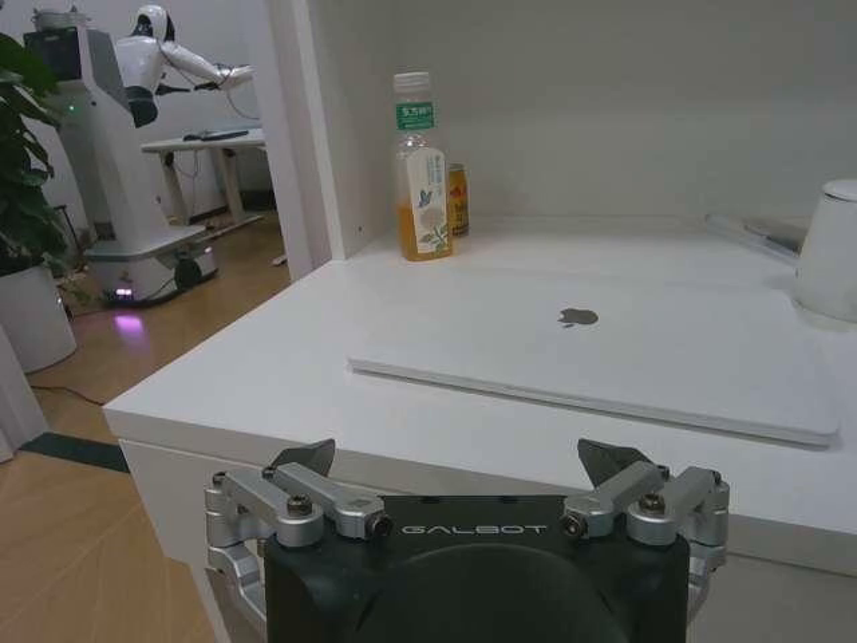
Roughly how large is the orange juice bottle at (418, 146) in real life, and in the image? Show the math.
True size ≈ 20.2 cm
Edge pixels: (414, 72), (425, 259)
Size in pixels = √((425 − 414)² + (259 − 72)²) = 187 px
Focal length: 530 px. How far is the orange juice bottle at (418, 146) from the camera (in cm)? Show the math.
Depth = focal length × true size ÷ size in pixels = 530 × 20.2 ÷ 187 = 57.3 cm
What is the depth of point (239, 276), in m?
3.090
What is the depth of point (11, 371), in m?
1.618
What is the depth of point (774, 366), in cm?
33.5
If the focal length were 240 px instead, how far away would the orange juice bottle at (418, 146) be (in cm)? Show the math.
Depth = focal length × true size ÷ size in pixels = 240 × 20.2 ÷ 187 = 25.9 cm
